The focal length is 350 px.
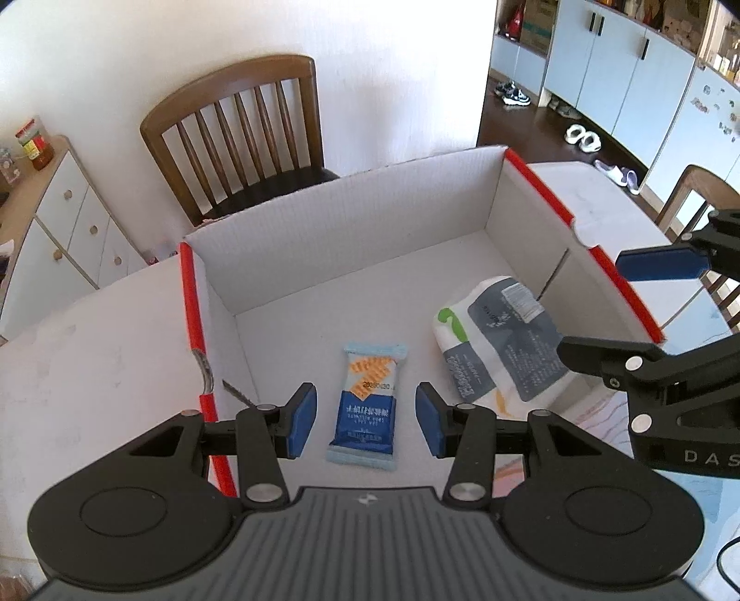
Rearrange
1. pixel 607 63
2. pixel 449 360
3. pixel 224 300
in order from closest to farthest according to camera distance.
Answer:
pixel 449 360 → pixel 224 300 → pixel 607 63

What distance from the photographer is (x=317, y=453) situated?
0.801 feet

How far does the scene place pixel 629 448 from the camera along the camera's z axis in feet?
0.736

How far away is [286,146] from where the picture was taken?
878 mm

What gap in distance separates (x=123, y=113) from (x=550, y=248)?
38.03 inches

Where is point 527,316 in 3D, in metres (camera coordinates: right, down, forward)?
(0.117, 0.006, 0.233)

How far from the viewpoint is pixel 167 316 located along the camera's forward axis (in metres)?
0.311

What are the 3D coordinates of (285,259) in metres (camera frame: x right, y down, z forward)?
(-0.066, -0.040, 0.275)

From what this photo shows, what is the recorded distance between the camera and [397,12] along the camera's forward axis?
671 mm

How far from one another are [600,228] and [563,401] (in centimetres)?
25.1

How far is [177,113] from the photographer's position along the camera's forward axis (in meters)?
0.615

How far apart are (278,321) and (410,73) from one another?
92.5 cm

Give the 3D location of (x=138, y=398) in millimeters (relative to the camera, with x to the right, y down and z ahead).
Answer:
(-215, 86, 266)

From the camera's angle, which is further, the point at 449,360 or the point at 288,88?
the point at 288,88

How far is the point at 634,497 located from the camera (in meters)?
0.045

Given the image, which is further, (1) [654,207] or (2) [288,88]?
(1) [654,207]

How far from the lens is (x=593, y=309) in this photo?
0.226 metres

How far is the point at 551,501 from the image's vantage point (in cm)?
5.1

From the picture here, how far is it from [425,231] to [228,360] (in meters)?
0.208

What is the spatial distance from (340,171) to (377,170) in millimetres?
926

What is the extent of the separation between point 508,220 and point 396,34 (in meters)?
0.802

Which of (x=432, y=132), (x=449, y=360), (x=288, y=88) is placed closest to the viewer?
(x=449, y=360)

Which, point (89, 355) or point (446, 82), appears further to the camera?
point (446, 82)
